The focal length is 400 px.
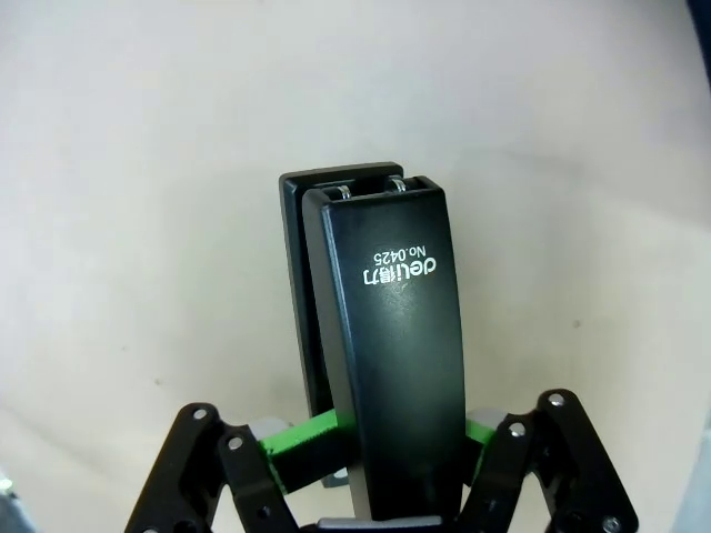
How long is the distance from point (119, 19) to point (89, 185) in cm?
9.2

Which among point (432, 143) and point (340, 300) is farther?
point (432, 143)

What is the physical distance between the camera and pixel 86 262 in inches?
7.51

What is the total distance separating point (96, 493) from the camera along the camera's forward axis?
0.240 meters

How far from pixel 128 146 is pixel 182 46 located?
0.056 m

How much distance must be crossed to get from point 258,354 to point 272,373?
1.2 centimetres

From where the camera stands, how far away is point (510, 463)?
0.285 feet

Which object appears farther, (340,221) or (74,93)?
(74,93)

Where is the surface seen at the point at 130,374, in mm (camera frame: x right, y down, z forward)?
(-129, 58, 203)

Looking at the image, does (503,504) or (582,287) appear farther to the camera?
(582,287)

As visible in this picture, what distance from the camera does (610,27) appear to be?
5.17 inches

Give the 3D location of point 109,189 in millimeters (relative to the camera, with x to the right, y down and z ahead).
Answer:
(-127, -43, 179)

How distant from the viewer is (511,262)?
16.2 centimetres

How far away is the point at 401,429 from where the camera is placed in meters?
0.096

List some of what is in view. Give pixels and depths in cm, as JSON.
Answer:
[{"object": "black stapler", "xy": [389, 334], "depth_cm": 9.2}]

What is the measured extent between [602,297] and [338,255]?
0.446ft

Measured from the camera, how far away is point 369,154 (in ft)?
0.526

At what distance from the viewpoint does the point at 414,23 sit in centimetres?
14.5
